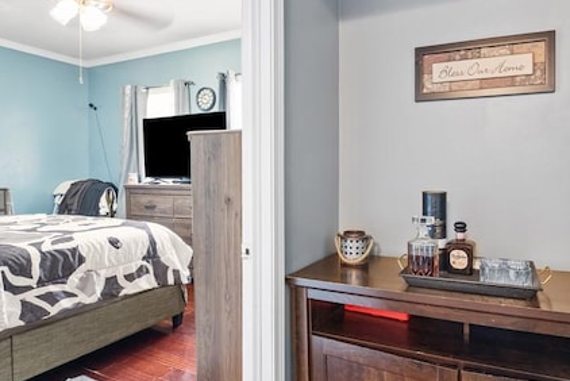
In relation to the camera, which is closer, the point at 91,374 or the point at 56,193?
the point at 91,374

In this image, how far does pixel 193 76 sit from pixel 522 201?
4011mm

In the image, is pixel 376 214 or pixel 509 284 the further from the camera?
pixel 376 214

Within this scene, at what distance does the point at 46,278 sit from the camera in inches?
84.8

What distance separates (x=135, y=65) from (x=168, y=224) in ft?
7.00

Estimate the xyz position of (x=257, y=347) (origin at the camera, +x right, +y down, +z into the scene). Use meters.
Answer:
(-0.09, 0.52, 1.31)

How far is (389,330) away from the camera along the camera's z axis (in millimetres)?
1311

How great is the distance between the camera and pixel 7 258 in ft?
6.69

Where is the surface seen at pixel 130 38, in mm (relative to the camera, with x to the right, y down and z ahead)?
(-1616, -1604, 4710)

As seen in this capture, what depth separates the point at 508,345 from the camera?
1.14m

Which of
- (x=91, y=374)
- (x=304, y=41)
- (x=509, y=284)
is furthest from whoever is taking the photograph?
(x=91, y=374)

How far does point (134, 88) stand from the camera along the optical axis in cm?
516

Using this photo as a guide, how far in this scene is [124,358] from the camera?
2463 millimetres

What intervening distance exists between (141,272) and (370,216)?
1607 millimetres

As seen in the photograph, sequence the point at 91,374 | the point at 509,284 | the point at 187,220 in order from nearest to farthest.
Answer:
the point at 509,284 → the point at 91,374 → the point at 187,220

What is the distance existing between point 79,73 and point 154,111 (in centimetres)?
130

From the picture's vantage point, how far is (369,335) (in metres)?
1.27

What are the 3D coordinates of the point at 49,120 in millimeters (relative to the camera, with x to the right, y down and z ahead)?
(-2784, -807, 5327)

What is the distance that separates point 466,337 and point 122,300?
2048 mm

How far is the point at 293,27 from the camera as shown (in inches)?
57.6

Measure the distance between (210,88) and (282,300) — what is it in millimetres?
3644

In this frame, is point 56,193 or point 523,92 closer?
point 523,92

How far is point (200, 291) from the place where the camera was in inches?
67.9
